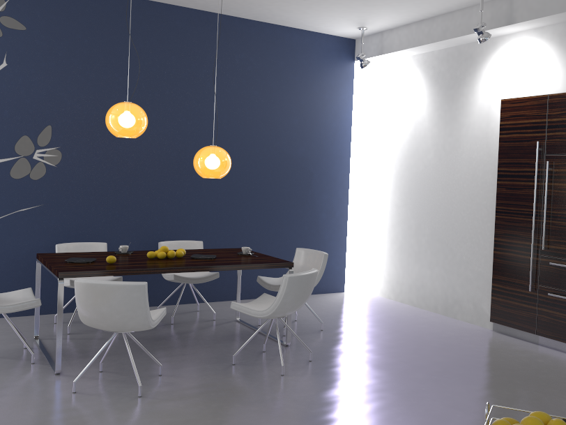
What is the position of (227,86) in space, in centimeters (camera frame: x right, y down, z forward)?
(-68, -153, 754)

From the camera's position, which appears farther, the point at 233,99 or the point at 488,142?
the point at 233,99

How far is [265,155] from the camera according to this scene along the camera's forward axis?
7866 mm

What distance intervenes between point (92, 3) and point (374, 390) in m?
4.96

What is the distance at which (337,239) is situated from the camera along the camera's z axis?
8.49 meters

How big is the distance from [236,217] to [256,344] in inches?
88.8

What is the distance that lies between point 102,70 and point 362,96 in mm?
3679

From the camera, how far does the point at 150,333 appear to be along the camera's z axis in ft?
20.1

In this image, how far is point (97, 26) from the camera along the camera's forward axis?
6761mm

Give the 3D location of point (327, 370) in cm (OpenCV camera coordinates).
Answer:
(37, 129, 512)

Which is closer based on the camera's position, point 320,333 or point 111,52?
point 320,333

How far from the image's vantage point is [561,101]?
584 centimetres

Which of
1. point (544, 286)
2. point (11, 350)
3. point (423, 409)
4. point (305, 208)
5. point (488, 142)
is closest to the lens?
point (423, 409)

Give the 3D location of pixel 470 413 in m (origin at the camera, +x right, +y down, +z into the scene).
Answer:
(1.29, 1.38, 4.25)

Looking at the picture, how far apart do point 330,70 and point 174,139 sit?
239 centimetres

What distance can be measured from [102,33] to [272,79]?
213cm

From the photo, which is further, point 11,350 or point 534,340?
point 534,340

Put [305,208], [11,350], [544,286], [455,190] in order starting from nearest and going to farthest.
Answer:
[11,350]
[544,286]
[455,190]
[305,208]

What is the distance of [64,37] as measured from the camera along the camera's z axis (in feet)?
21.7

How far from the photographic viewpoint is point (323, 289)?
8.43 m

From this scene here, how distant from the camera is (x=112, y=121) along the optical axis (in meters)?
5.31

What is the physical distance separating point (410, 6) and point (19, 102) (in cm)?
426

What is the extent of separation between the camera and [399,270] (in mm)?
8057
